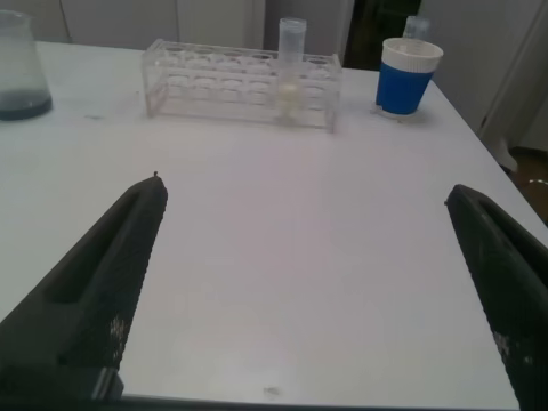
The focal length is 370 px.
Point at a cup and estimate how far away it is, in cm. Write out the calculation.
Pixel: (411, 56)
Endpoints: (404, 114), (414, 39)
Size in pixels = √((414 - 404)² + (114 - 39)²) = 76 px
Physical size ≈ 9.8 cm
Distance = focal length × physical size / size in pixels = 370 × 9.8 / 76 = 47.7 cm
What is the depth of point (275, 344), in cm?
24.6
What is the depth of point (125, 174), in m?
0.374
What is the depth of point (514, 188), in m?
0.409
